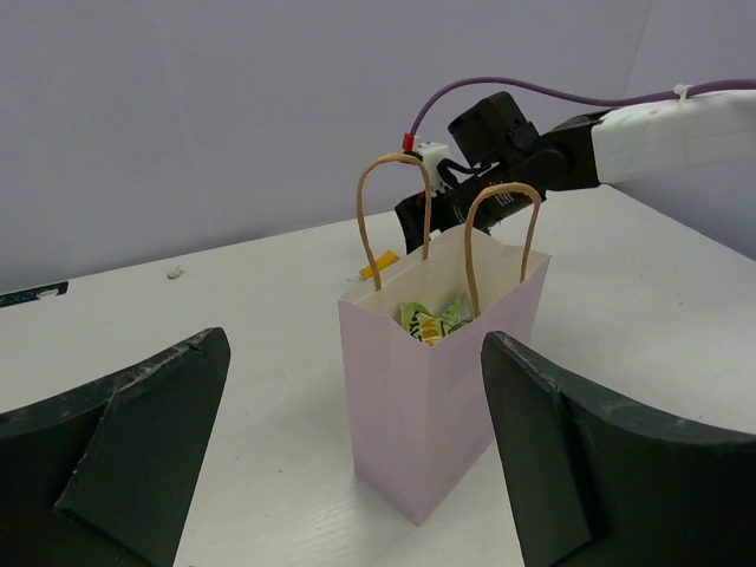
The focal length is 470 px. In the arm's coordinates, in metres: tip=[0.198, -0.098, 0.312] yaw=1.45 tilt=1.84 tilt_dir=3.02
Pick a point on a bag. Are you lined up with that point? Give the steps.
Bag: pixel (421, 428)
Where the gripper would land if lowered straight down: below the picture
Gap right in the picture ≈ 0.041 m
Gap up in the picture ≈ 0.095 m
Picture right, in the arm's axes = (cos(yaw), sin(yaw)) = (cos(1.45), sin(1.45)) = (0.121, 0.993)
Picture up, in the arm's axes = (-sin(yaw), cos(yaw)) = (-0.993, 0.121)
Move = gap right * picture right + gap up * picture up = 0.041 * (0.121, 0.993) + 0.095 * (-0.993, 0.121) = (-0.089, 0.052) m
Target = tip + move = (0.198, -0.098) + (-0.089, 0.052) = (0.109, -0.046) m
Distance to move = sqrt((-0.089)^2 + 0.052^2) = 0.103 m
Lined up (within 0.02 m)? 0.103 >= 0.02, so no
